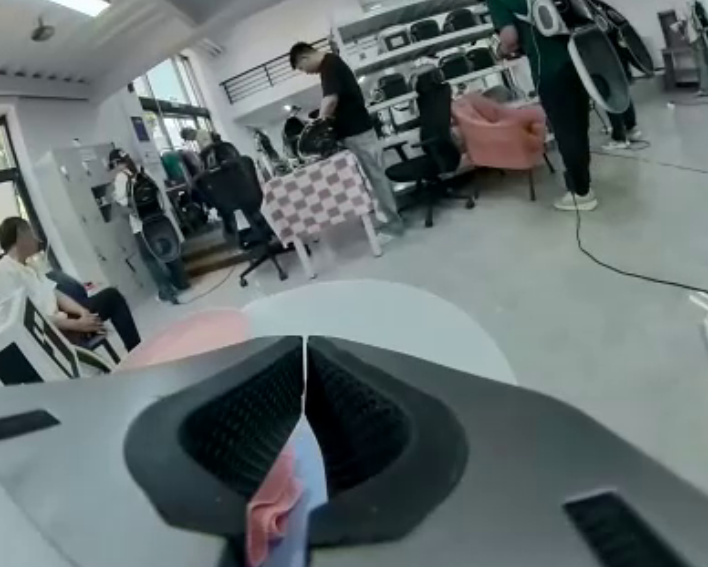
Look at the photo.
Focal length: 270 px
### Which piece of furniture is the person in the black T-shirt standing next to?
A table with a checkered cloth.

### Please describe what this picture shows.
The picture shows a tilted view past a dark gripper into a bright indoor room where several people are standing or sitting among tables, chairs and shelves.

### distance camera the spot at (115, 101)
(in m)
2.4

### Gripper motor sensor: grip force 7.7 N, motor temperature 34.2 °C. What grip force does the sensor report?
The sensor reports a grip force of 7.7 N.

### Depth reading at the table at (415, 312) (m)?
0.4

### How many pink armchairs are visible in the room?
One pink armchair.

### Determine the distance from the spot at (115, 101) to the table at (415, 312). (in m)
4.7

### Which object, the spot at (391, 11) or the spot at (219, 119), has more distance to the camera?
spot at (219, 119)

